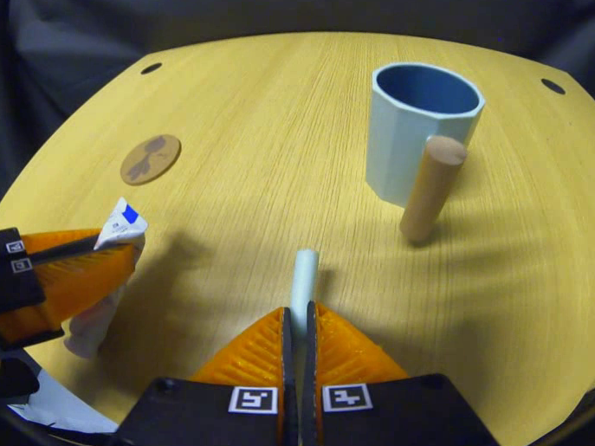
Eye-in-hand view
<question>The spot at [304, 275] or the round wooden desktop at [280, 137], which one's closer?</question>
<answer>The spot at [304, 275]</answer>
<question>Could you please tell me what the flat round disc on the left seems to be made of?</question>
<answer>Cork or wood</answer>
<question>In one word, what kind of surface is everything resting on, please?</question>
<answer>Table</answer>
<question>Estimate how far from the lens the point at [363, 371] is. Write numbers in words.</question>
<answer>Nine centimetres</answer>
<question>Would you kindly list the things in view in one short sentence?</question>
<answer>There is a light blue cup with a brown handle, a brown round disc, a white tube, a pale blue stick and orange-and-black grippers.</answer>
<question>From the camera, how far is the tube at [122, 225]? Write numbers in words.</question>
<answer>Sixteen centimetres</answer>
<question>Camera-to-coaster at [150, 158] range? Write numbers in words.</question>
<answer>Twenty-nine centimetres</answer>
